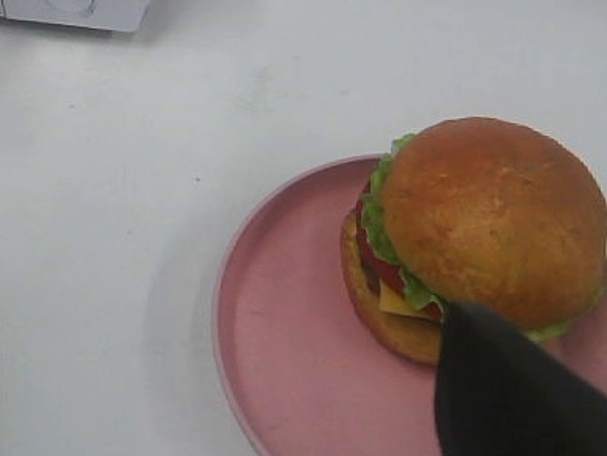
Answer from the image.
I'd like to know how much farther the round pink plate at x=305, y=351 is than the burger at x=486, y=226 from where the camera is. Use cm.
Around 6.8cm
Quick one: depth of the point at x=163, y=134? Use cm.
Around 47.8cm
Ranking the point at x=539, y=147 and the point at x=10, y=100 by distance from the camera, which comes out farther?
The point at x=10, y=100
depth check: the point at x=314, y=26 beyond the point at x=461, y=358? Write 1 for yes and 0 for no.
1
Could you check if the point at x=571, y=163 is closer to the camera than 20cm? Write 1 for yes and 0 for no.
0
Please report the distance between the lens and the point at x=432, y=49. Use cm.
Around 55.4cm
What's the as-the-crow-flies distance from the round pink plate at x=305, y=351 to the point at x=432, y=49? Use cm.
Around 26.2cm
